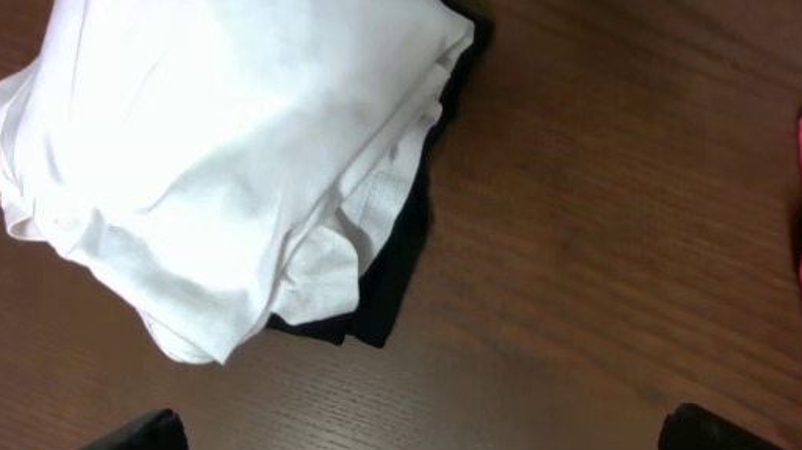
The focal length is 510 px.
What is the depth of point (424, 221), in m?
0.298
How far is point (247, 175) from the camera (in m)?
0.223
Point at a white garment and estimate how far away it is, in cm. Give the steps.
Position in the image: (193, 149)
Edge pixels: (42, 49), (396, 215)
Apparent size = √((396 - 42)² + (215 - 49)²) = 391 px
Real size ≈ 17.7 cm
Distance from the camera = focal length × real size / apparent size = 510 × 17.7 / 391 = 23.1 cm
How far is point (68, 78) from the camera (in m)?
0.222
